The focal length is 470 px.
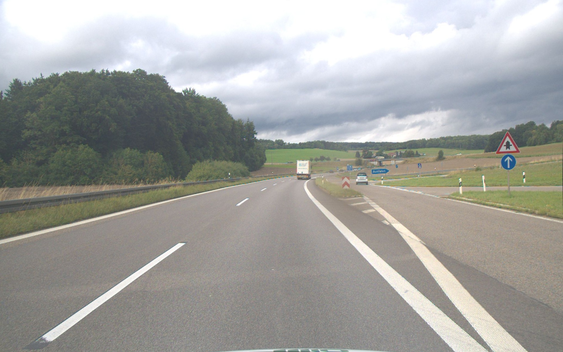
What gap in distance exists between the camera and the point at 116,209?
18.1 meters

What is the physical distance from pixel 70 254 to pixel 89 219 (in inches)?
272

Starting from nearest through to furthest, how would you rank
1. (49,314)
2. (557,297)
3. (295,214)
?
(49,314) < (557,297) < (295,214)

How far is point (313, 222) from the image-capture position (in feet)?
48.9

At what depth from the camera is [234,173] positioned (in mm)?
62579

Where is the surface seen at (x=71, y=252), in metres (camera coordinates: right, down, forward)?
(-4.08, 1.43, 9.00)

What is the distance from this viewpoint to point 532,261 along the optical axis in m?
8.29

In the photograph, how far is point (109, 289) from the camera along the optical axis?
6.20 m

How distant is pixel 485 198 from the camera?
2362cm

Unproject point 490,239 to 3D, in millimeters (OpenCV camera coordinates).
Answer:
(4714, 1465, 10945)

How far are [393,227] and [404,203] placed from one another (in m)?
10.1

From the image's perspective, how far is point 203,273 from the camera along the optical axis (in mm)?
7216

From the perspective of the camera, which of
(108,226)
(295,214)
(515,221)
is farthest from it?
(295,214)

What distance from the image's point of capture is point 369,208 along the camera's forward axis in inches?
816

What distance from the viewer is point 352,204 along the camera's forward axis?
23.1m

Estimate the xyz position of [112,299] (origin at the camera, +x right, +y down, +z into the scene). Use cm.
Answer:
(-209, 145, 570)

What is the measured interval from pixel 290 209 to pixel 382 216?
4.67 metres

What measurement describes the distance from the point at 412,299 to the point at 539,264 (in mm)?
3476

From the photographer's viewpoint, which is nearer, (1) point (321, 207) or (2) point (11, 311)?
(2) point (11, 311)

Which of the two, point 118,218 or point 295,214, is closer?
point 118,218

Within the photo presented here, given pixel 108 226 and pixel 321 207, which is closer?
pixel 108 226

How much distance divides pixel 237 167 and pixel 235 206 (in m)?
51.1

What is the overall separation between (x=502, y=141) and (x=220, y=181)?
30.1 meters
